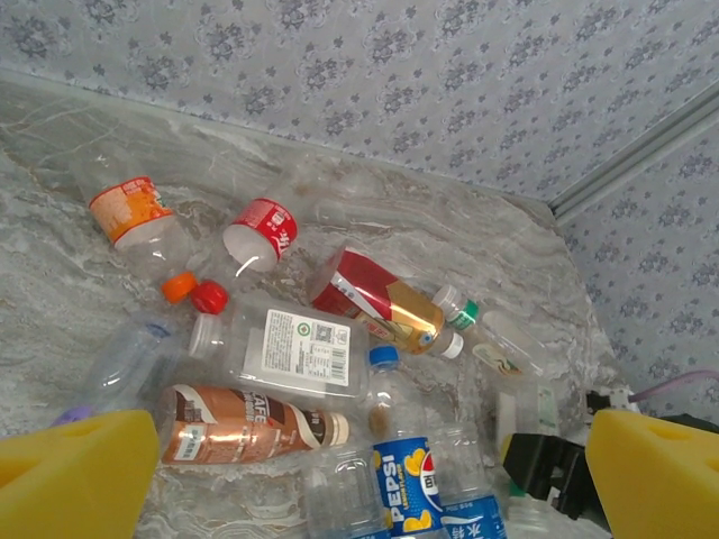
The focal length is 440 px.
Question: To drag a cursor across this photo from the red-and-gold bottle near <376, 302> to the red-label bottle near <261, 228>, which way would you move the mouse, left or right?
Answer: left

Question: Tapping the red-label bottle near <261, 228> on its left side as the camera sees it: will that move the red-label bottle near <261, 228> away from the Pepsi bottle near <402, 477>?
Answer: no

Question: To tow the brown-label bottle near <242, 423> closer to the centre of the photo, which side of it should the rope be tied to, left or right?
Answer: right

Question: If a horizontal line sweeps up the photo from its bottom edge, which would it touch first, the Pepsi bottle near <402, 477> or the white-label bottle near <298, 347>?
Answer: the Pepsi bottle

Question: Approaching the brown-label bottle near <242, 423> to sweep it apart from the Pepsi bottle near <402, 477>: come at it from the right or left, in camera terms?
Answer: right

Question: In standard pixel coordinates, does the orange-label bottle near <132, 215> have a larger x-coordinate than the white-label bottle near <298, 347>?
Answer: no

